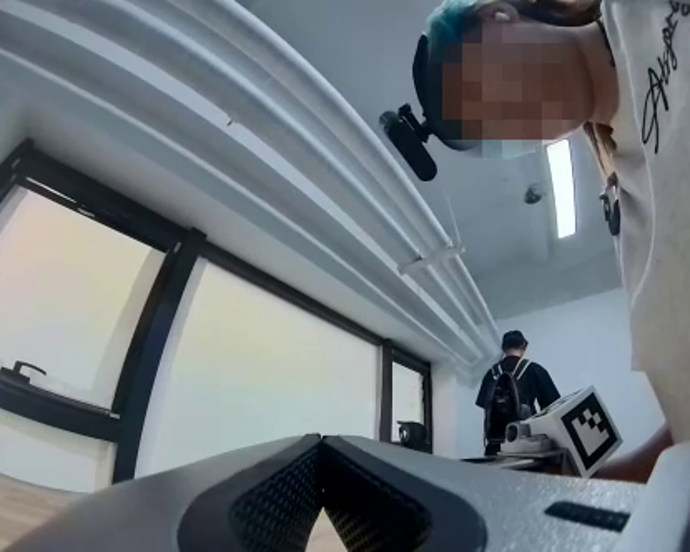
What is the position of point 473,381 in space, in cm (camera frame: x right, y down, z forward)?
(174.7, 137.2, 301.5)

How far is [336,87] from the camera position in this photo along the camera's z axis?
5.940ft

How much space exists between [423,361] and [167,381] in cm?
238.8

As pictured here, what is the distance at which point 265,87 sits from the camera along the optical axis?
80.9 centimetres

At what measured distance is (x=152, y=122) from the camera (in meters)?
0.80

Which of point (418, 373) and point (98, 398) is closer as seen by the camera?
point (98, 398)

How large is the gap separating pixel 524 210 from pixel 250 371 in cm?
326.8

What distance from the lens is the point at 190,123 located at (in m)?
0.87

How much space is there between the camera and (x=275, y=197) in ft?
3.96

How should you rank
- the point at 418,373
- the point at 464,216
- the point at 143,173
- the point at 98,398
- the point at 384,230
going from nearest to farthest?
the point at 98,398 < the point at 143,173 < the point at 384,230 < the point at 418,373 < the point at 464,216

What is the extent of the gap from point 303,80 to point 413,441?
1892 millimetres

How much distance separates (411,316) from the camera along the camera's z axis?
204.7cm

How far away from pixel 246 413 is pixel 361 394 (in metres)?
0.93

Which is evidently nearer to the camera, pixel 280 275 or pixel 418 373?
pixel 280 275

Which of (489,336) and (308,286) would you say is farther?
(489,336)

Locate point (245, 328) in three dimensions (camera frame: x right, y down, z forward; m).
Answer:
(-0.512, 0.263, 1.205)

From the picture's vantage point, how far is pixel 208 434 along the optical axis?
85.8 centimetres

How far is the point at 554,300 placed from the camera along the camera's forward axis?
2.86 metres

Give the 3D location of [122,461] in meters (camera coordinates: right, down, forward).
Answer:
(-0.743, 0.601, 0.513)

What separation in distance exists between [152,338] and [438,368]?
2.63 metres

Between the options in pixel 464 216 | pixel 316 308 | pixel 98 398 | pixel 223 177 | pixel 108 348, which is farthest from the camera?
pixel 464 216

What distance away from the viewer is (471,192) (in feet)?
8.41

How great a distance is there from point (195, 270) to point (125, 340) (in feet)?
1.52
